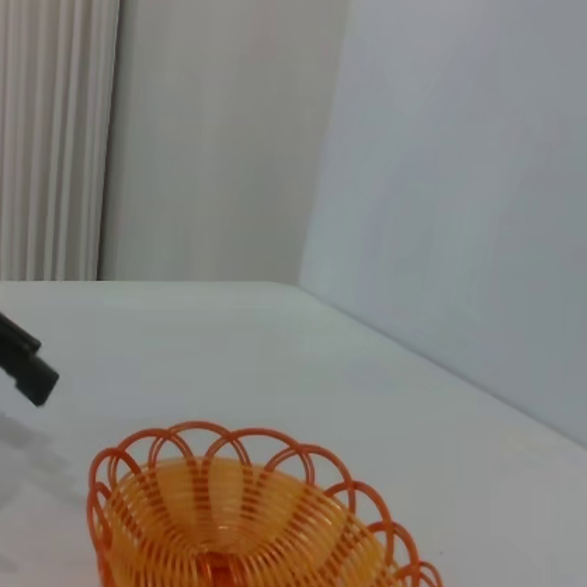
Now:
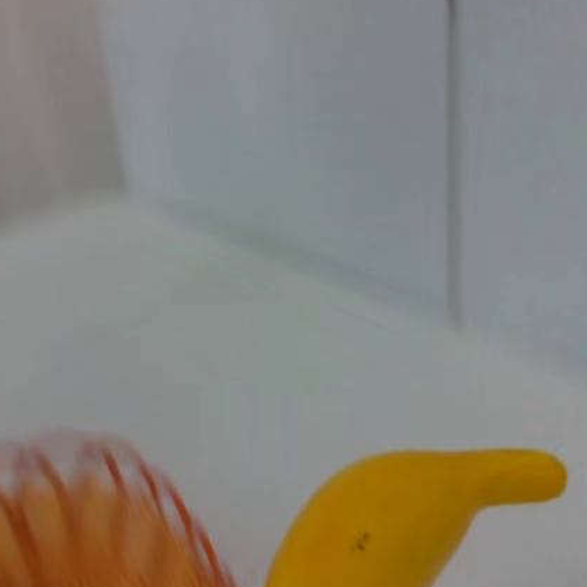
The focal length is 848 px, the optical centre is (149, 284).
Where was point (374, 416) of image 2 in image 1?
[542, 521]
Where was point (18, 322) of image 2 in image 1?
[188, 348]
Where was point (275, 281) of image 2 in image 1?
[442, 385]
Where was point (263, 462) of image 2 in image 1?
[427, 526]
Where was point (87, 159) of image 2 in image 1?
[244, 245]
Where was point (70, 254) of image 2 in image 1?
[238, 309]
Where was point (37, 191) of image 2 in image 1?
[180, 264]
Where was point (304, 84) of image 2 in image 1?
[526, 208]
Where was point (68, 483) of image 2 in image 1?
[256, 473]
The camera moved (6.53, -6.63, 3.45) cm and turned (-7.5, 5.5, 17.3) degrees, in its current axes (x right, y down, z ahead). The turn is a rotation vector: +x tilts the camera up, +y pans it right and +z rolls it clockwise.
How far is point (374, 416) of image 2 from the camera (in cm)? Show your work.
In image 1: (542, 521)
Lens distortion: small
With the camera's turn undone = (542, 521) rotated by (7.5, -5.5, -17.3) degrees = (475, 292)
Disparity in y = 292 - 416 = -124 px
Pixels from centre = 292 - 284 = 8 px
Depth = (focal length * move down - pixels from centre * move ahead) / disparity = (848 * (-6.63) - 8 * 3.45) / (-124) = (-5622.24 - 27.6) / (-124) = -5649.84 / (-124) = 45.6 cm
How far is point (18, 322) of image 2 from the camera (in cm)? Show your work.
In image 1: (188, 348)
Lens distortion: small
With the camera's turn undone = (188, 348) rotated by (7.5, -5.5, -17.3) degrees = (108, 236)
Disparity in x = 108 - 18 = 90 px
Pixels from centre = 108 - 149 = -41 px
Depth = (focal length * move right - pixels from centre * move ahead) / disparity = (848 * 6.53 - (-41) * 3.45) / 90 = (5537.44 - (-141.45)) / 90 = 5678.89 / 90 = 63.1 cm
